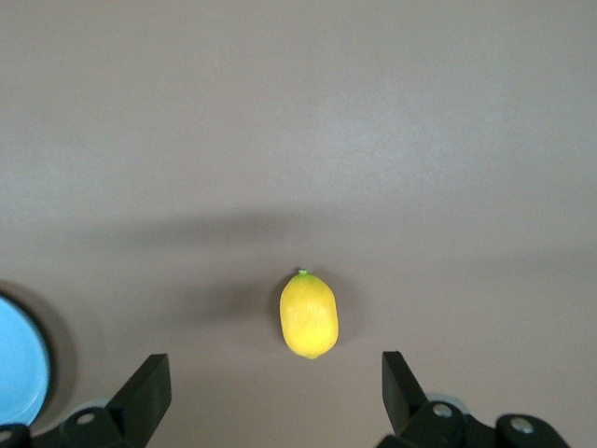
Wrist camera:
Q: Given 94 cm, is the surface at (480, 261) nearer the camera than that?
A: Yes
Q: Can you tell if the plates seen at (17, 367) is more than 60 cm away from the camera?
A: No
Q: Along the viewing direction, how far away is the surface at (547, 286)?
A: Approximately 40 cm
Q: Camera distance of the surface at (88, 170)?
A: Approximately 40 cm
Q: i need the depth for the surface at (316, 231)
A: Approximately 40 cm
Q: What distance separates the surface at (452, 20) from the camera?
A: Approximately 37 cm
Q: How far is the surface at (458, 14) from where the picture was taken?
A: Approximately 37 cm
